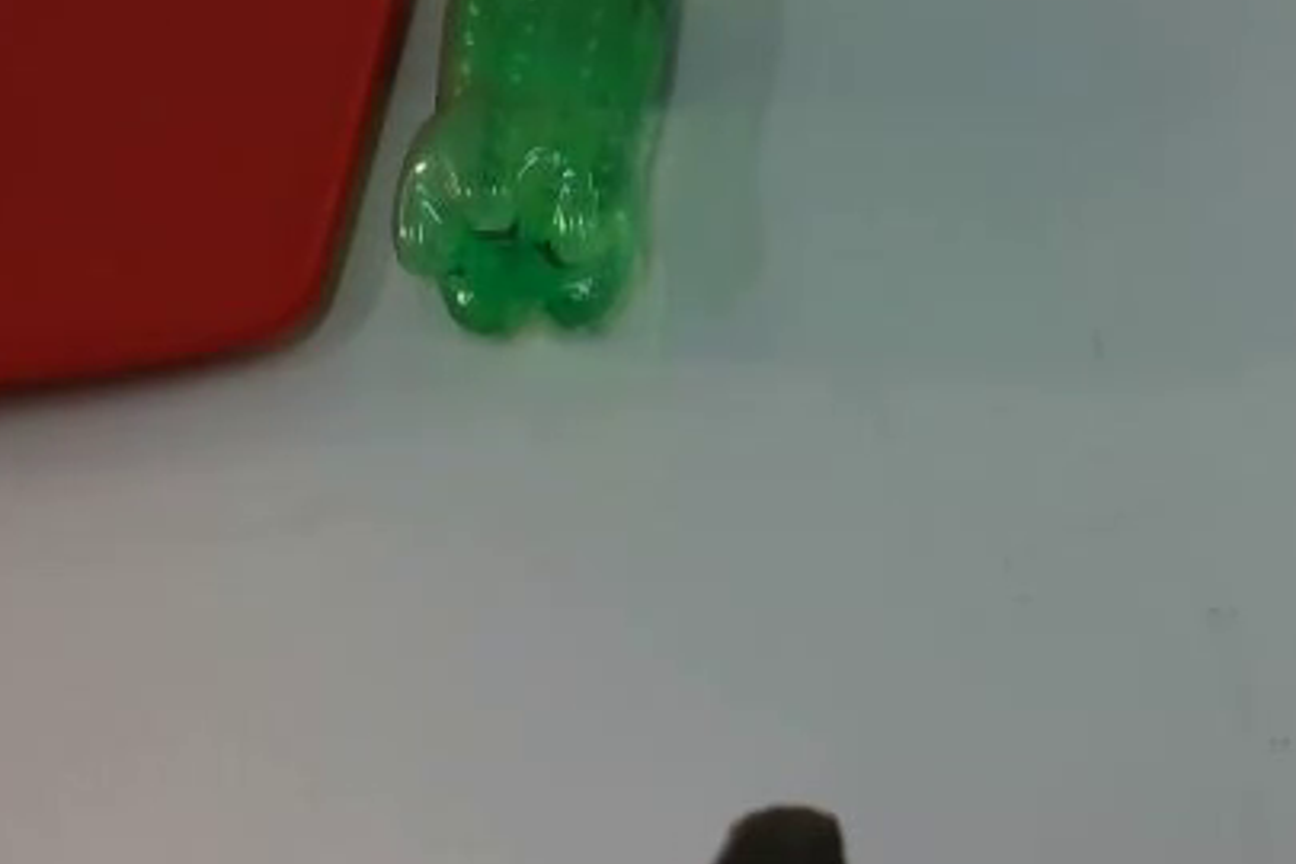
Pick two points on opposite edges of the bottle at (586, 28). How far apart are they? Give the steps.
Actual span ≈ 5.9 cm
Opposite edges: (448, 9), (666, 40)
Apparent span = sqrt((666 - 448)^2 + (40 - 9)^2) = 220 px
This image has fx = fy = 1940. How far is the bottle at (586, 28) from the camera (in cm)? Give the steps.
Depth = focal length * actual span / apparent span = 1940 * 5.9 / 220 = 52.0 cm
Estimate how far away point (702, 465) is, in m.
0.48
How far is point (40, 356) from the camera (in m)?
0.50
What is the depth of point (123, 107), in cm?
57.4
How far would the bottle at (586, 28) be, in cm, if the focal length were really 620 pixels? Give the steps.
Depth = focal length * actual span / apparent span = 620 * 5.9 / 220 = 16.6 cm
